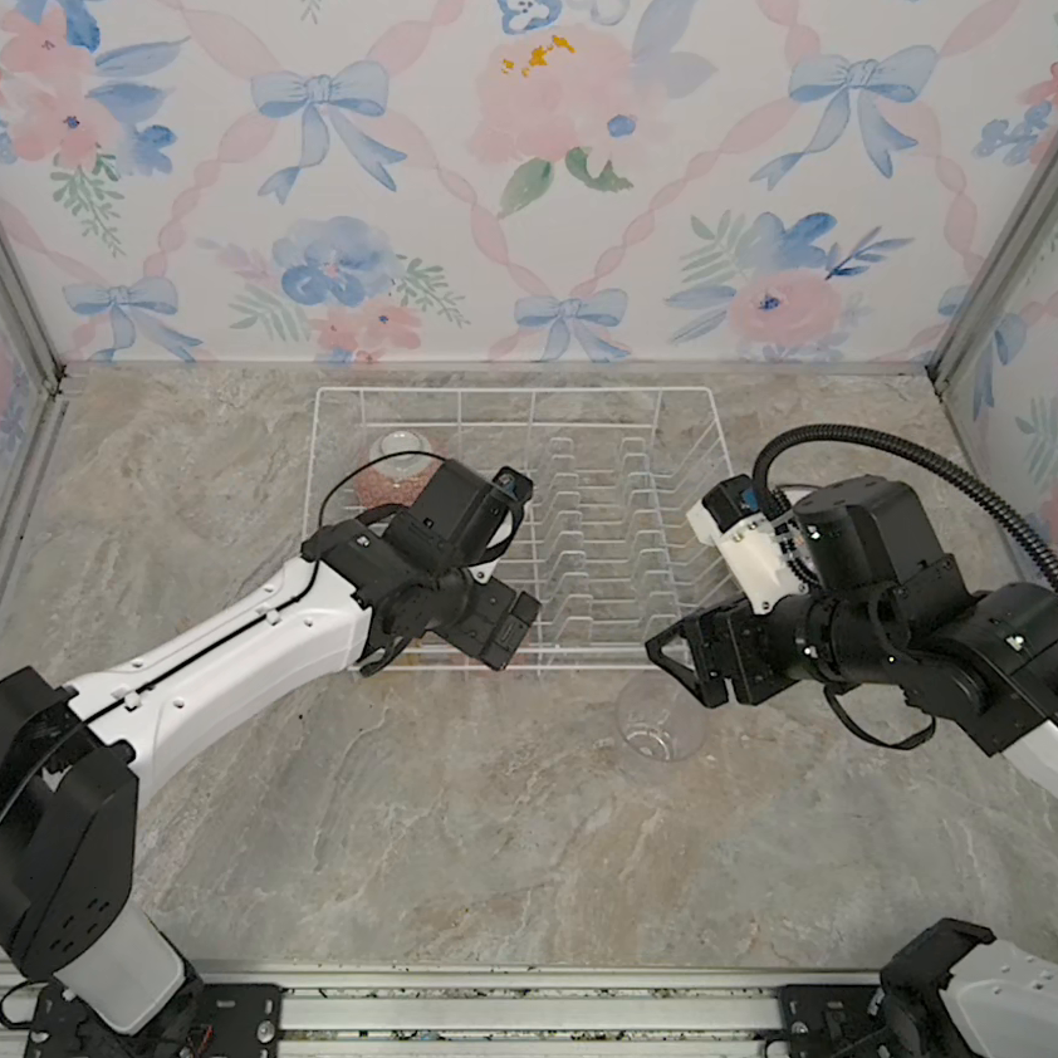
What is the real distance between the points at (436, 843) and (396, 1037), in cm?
15.5
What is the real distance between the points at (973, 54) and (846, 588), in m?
0.684
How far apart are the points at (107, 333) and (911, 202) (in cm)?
99.6
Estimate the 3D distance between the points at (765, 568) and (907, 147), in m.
0.632
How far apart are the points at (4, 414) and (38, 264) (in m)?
0.194
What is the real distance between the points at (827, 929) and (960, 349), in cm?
75.7
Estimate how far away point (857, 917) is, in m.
0.816
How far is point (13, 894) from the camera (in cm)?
44.5
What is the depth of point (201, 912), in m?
0.815
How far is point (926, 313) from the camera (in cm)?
121.2
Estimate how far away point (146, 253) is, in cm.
113.5
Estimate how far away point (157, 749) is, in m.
0.463
